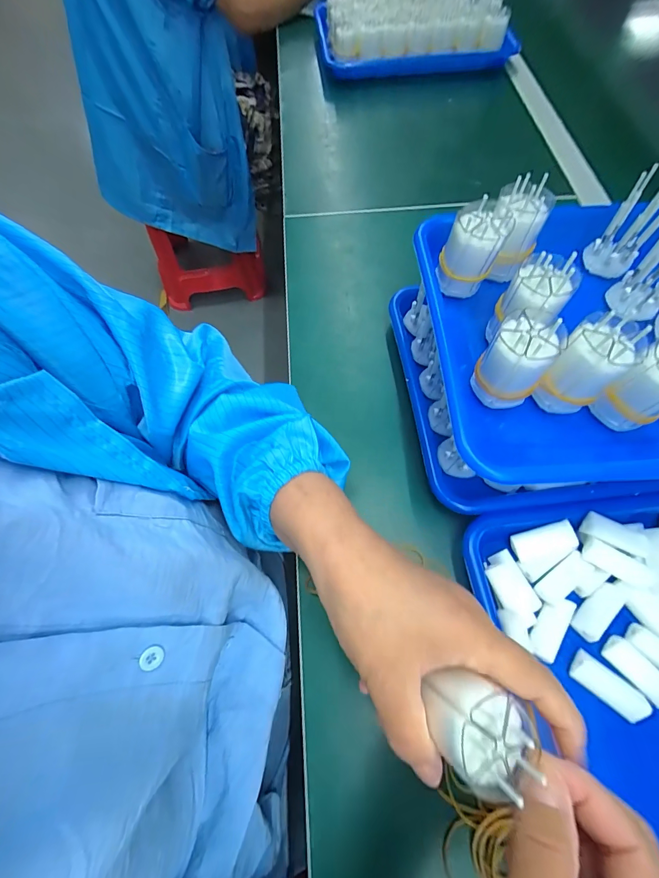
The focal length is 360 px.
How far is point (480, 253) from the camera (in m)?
0.268
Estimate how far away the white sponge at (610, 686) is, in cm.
25.3
